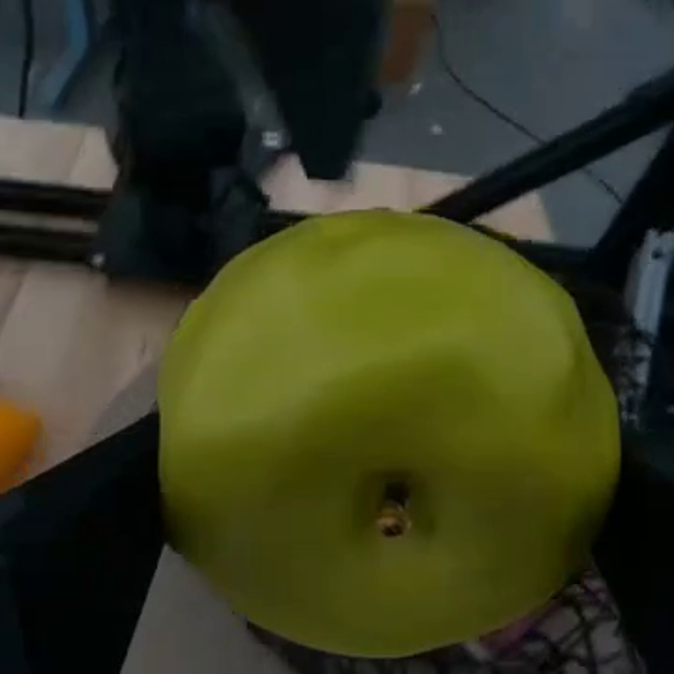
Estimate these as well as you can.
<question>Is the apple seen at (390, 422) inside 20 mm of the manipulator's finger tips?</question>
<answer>nope</answer>
